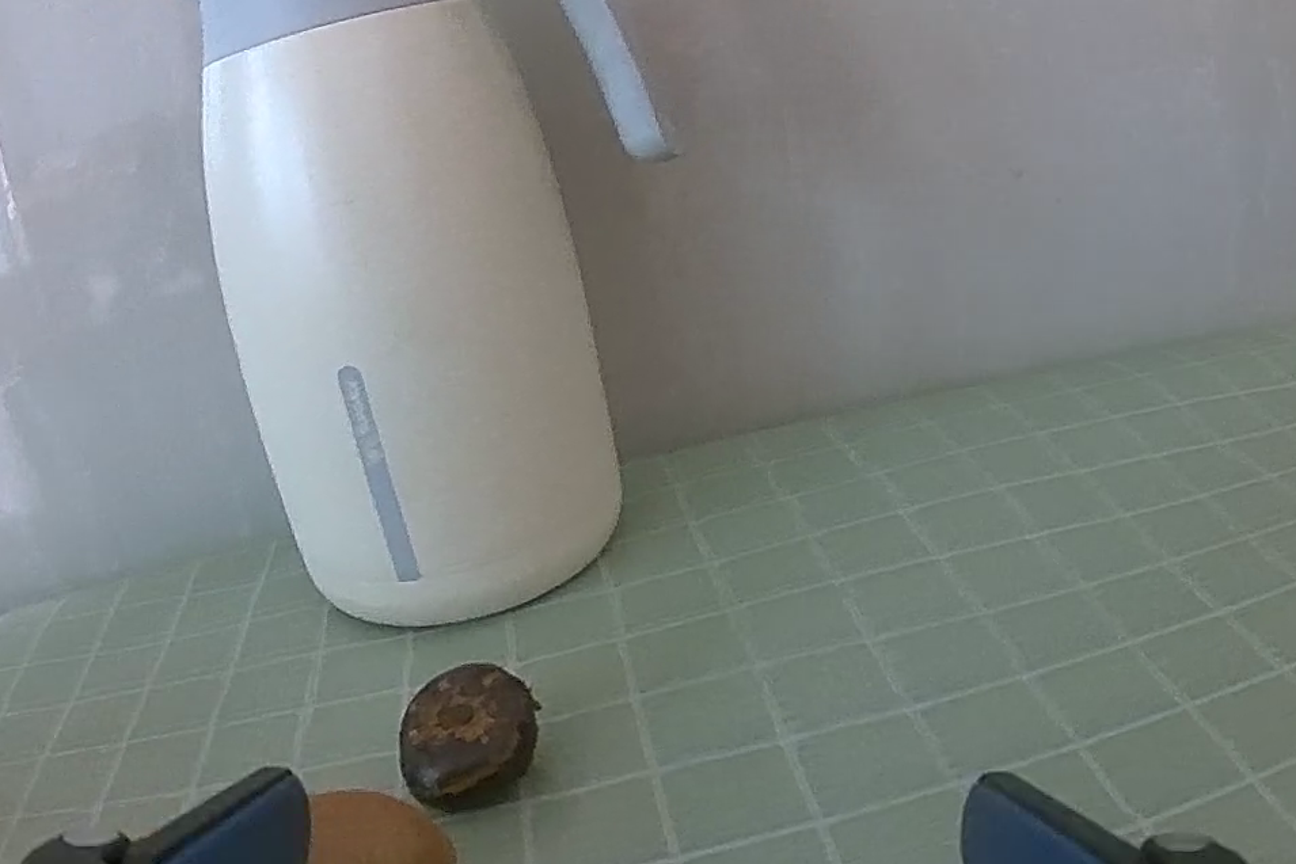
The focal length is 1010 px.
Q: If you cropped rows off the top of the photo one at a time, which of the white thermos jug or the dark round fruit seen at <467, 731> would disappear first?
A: the white thermos jug
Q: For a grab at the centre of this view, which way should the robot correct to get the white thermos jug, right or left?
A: left
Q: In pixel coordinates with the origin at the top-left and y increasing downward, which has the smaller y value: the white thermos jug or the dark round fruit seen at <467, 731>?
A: the white thermos jug
